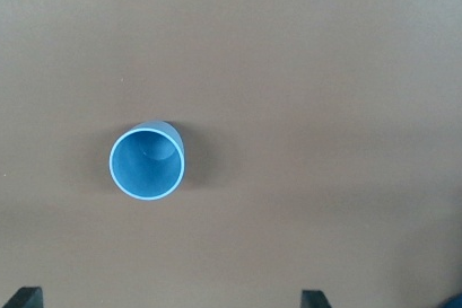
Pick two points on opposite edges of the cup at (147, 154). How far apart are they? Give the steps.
Actual size ≈ 8.2 cm
Edges: (147, 122), (147, 200)
Size in the image = 200 − 122 = 78 px
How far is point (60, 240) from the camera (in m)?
0.591
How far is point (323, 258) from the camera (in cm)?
59.0
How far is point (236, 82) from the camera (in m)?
0.538
